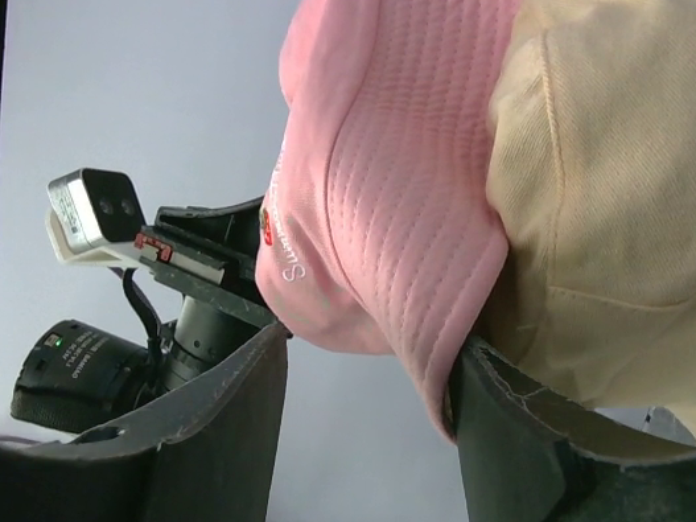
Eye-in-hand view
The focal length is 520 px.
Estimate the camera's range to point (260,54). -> 65.9 cm
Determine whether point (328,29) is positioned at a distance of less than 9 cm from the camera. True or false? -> false
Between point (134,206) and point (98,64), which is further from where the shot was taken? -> point (98,64)
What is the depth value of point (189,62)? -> 67.6 cm
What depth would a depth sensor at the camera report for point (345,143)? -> 15.3 cm
